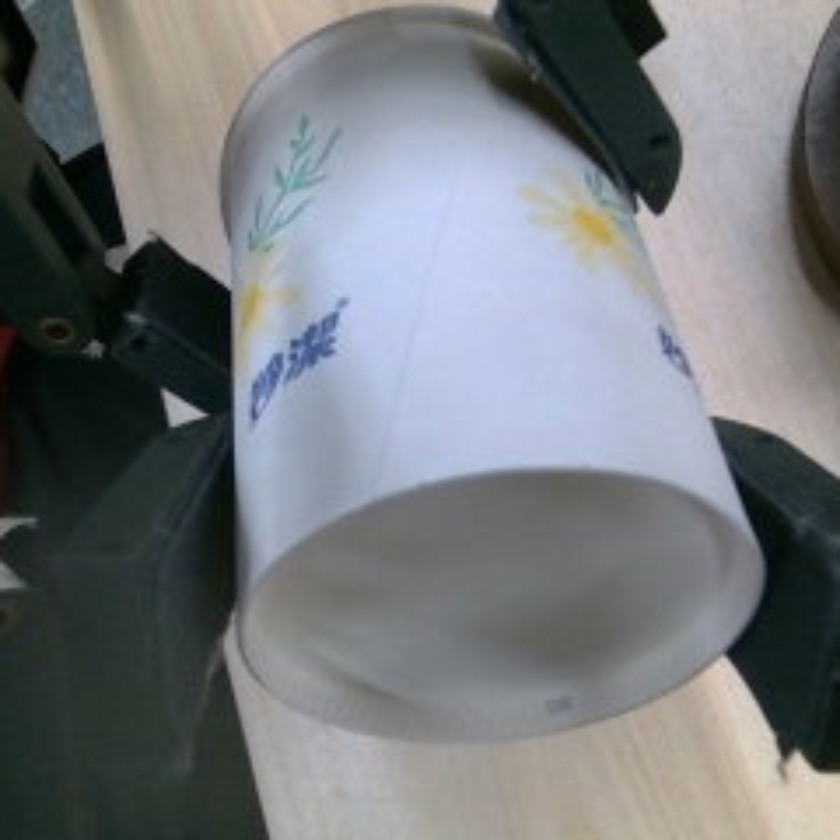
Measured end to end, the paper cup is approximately 0.087 meters.
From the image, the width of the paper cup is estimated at 0.043 meters.
